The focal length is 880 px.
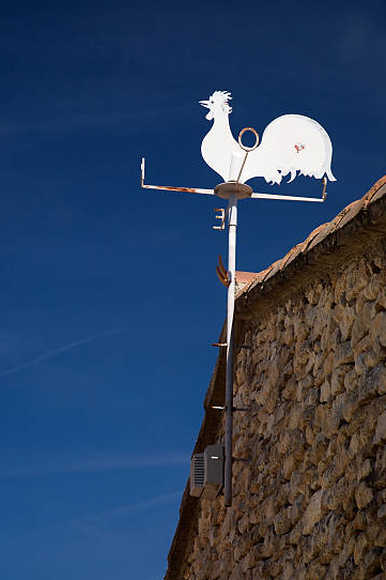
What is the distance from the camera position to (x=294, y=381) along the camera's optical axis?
5.08 metres

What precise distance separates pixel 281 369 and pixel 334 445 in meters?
1.02

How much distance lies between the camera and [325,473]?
4421 mm

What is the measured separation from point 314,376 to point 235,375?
173 centimetres

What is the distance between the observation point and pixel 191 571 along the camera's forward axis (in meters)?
6.90

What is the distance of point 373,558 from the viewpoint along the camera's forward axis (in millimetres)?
3761

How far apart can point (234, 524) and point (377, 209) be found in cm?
274

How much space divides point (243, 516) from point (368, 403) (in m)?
1.91

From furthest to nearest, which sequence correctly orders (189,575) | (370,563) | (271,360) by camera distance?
(189,575) > (271,360) > (370,563)

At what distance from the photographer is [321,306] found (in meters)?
4.81

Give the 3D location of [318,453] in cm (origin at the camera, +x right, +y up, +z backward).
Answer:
(64, -84, -455)

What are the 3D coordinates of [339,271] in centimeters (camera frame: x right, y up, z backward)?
(76, 10, -459)

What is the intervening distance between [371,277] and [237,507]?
2275 millimetres

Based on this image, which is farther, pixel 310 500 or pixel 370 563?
pixel 310 500

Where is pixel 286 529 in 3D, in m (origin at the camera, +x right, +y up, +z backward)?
(0.51, -1.31, -4.85)

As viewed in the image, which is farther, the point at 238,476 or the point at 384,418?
the point at 238,476

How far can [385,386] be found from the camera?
3888 mm

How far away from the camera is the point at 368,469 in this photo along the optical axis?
3.93m

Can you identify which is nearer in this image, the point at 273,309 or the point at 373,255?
the point at 373,255

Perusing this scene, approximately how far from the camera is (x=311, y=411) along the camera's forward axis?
186 inches

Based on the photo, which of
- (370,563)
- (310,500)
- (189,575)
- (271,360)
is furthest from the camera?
(189,575)

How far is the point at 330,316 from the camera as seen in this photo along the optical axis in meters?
4.65

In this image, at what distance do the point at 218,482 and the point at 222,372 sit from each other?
0.95m
